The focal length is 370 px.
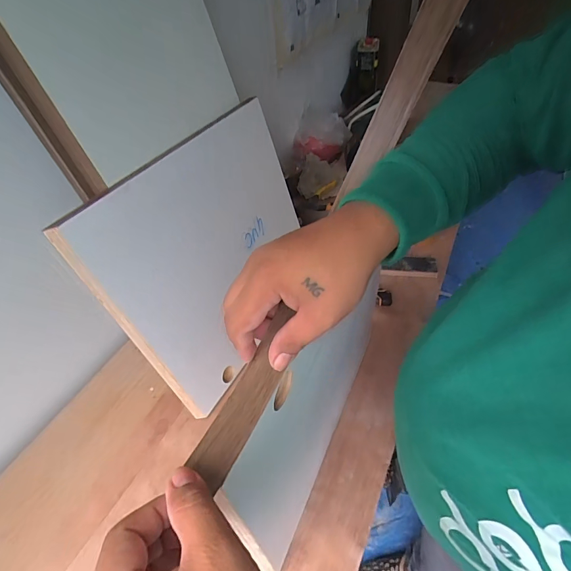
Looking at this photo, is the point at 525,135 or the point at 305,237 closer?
the point at 305,237

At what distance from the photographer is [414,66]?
29.1 cm

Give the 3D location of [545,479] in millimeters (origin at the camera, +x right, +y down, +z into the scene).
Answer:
(143, 107, 199)

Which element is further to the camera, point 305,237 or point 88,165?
point 88,165

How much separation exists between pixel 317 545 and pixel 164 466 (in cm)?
28.6

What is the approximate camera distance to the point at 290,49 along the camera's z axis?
1.114 metres

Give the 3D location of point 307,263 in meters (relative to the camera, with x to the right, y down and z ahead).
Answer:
(0.015, -0.015, 0.254)

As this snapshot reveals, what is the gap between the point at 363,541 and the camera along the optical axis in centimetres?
57.3

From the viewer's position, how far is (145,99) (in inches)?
43.03

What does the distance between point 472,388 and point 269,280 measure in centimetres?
16.3

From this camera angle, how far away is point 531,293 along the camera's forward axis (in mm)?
220

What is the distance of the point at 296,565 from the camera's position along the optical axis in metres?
0.558

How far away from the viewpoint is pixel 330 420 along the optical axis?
70.8cm

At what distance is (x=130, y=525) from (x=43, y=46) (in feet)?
4.404

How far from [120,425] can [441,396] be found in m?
0.667

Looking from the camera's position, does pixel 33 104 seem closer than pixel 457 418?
No

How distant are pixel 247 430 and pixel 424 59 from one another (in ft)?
1.016

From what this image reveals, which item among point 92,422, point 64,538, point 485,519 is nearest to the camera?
point 485,519

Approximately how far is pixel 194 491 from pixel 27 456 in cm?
69.9

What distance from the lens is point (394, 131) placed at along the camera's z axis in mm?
322

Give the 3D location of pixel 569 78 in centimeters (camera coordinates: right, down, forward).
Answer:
(20.6, -15.0, 26.1)

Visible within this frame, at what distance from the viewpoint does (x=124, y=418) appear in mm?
760

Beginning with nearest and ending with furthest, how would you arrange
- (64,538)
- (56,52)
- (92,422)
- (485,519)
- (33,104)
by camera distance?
(485,519), (33,104), (64,538), (92,422), (56,52)
